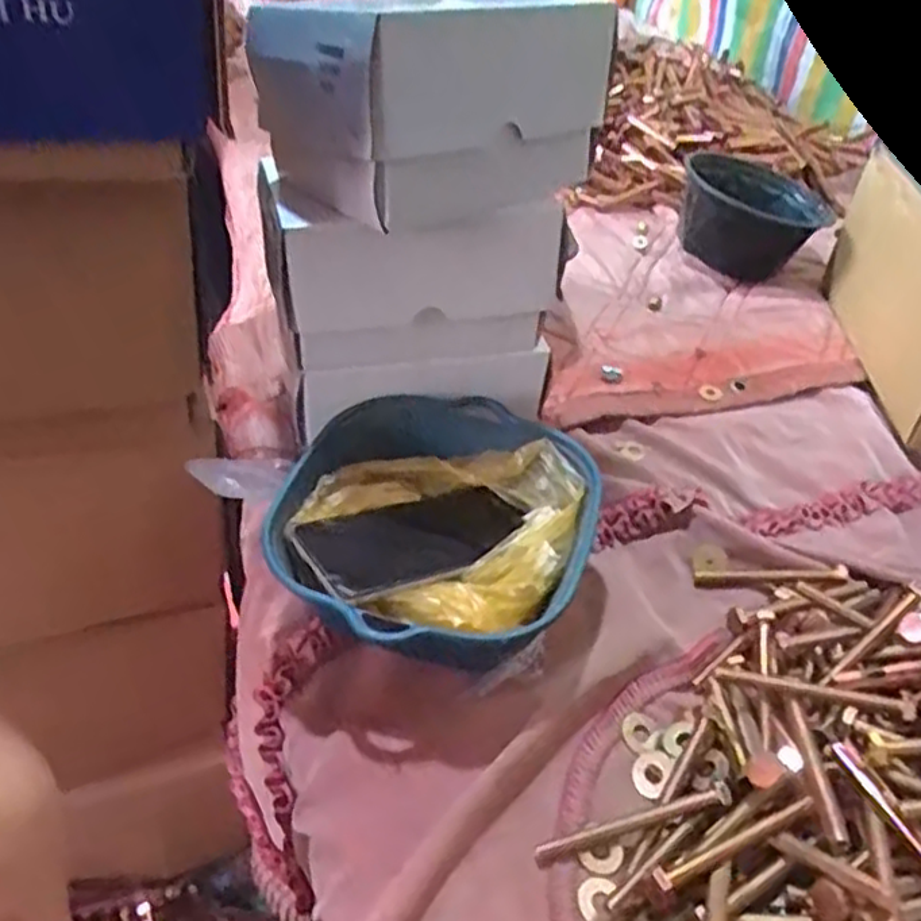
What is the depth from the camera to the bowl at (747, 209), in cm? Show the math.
Opposite edges: (693, 153), (829, 224)
Physical size across the line of sight ≈ 16.7 cm
Apparent size = √((829 − 693)² + (224 − 153)²) = 153 px
Focal length ≈ 830 px
Depth = focal length × physical size / apparent size = 830 × 16.7 / 153 = 90.6 cm
